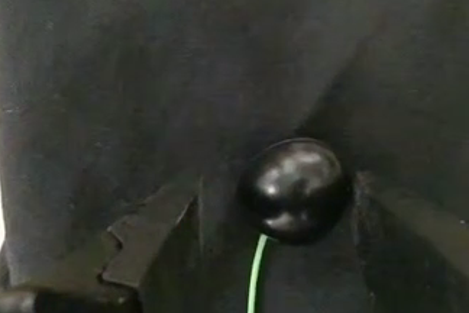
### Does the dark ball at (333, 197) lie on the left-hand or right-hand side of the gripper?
Right

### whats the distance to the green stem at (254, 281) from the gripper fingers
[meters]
Around 0.03 m

